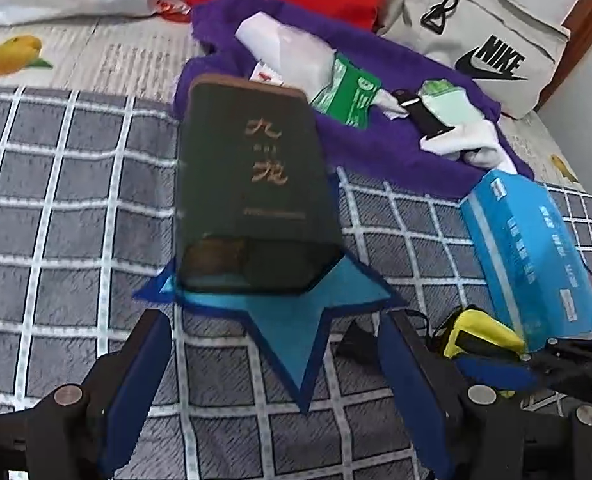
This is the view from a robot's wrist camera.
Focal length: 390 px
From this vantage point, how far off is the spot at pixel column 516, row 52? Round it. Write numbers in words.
forty-five centimetres
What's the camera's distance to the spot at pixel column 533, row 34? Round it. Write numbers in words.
forty-five centimetres
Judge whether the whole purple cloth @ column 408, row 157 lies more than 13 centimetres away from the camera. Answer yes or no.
yes
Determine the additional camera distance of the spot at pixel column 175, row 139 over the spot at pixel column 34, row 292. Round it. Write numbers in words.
eight centimetres
